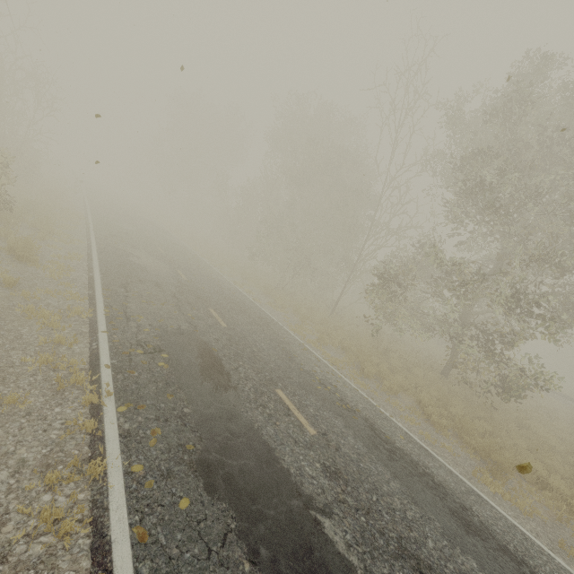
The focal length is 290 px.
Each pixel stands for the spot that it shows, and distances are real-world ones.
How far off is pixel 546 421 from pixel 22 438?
797 inches

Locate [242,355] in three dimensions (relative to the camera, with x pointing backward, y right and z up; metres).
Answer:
(-8.17, -1.26, -1.95)

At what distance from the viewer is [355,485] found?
16.4ft

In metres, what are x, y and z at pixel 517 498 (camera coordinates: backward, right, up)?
(-7.25, 5.81, -5.34)

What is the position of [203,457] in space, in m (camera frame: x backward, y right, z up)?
(-4.37, -1.28, -2.60)

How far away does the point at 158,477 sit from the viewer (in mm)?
3830

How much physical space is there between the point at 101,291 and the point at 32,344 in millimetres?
3517

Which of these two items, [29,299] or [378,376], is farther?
[378,376]

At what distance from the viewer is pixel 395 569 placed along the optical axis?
150 inches

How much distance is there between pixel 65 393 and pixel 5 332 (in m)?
2.23

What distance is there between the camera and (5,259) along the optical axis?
8.73 metres

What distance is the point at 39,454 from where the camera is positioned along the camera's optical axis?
146 inches

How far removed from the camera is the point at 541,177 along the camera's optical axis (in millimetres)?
11367

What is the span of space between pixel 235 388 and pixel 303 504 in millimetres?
2768

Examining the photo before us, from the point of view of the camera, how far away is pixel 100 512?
3.26 m

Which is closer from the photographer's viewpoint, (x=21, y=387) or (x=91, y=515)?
(x=91, y=515)

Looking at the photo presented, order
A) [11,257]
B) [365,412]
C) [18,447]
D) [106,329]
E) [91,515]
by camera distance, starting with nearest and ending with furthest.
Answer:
[91,515], [18,447], [106,329], [365,412], [11,257]

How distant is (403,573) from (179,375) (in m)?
4.89

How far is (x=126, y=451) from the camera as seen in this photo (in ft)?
13.2

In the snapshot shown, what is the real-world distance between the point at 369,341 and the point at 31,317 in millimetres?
15065

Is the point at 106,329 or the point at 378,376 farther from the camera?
the point at 378,376

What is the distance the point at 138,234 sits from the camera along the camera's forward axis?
20156mm

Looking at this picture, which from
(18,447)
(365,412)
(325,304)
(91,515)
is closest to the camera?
(91,515)
